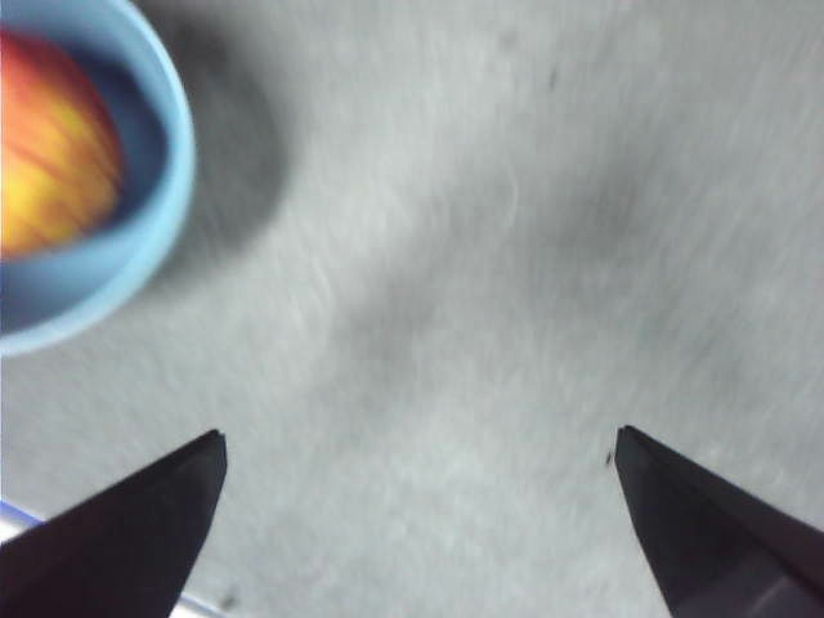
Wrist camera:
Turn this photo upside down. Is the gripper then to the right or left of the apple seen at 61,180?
left
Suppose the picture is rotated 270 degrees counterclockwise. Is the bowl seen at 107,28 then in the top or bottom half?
top
